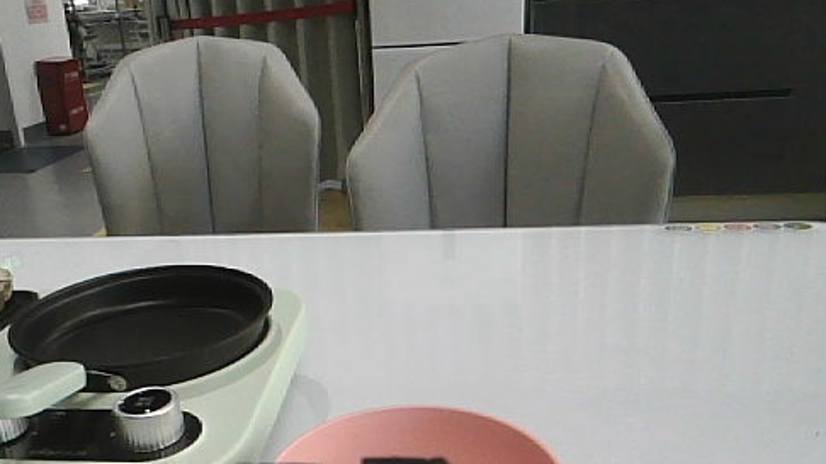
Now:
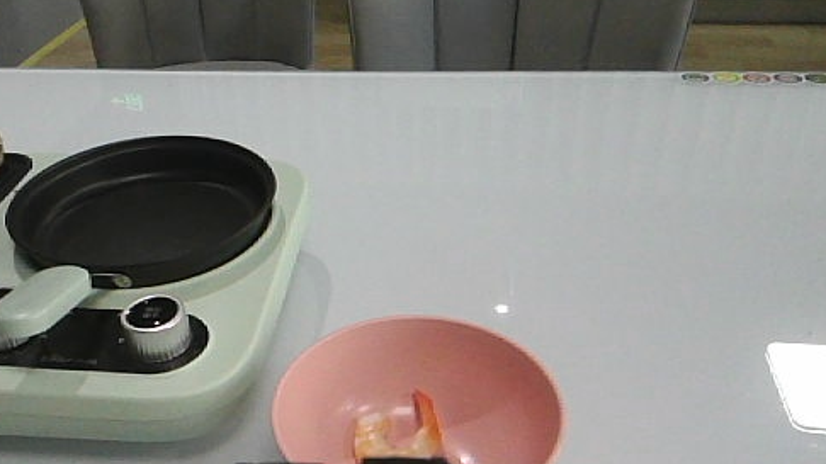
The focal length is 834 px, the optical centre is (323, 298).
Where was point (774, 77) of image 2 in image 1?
[753, 226]
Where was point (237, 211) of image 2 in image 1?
[234, 325]
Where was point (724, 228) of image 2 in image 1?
[721, 348]
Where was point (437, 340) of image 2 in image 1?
[435, 429]
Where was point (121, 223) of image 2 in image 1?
[121, 341]
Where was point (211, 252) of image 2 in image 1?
[207, 354]
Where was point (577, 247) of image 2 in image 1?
[575, 367]
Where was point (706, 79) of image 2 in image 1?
[688, 229]
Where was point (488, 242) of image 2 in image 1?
[486, 364]
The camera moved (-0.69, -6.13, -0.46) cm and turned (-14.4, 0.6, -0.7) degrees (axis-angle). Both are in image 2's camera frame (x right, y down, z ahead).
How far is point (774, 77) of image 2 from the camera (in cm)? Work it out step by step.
Same point in image 1: (753, 226)
Lens distortion: small
With the camera's turn undone = (753, 226) rotated by (14.4, -0.6, 0.7) degrees = (767, 12)
Parallax in y = 12 − 77 = -65 px
Pixels from centre = 12 − 298 = -286 px
Depth = (focal length × move down − pixels from centre × move ahead) / parallax = (834 × (-6.13) − (-286) × (-0.46)) / (-65) = (-5112.42 − 131.56) / (-65) = -5243.98 / (-65) = 80.7 cm
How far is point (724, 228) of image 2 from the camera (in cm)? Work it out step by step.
Same point in image 1: (721, 348)
Lens distortion: small
With the camera's turn undone = (721, 348) rotated by (14.4, -0.6, 0.7) degrees = (717, 142)
Parallax in y = 142 − 228 = -86 px
Pixels from centre = 142 − 298 = -156 px
Depth = (focal length × move down − pixels from centre × move ahead) / parallax = (834 × (-6.13) − (-156) × (-0.46)) / (-86) = (-5112.42 − 71.76) / (-86) = -5184.18 / (-86) = 60.3 cm
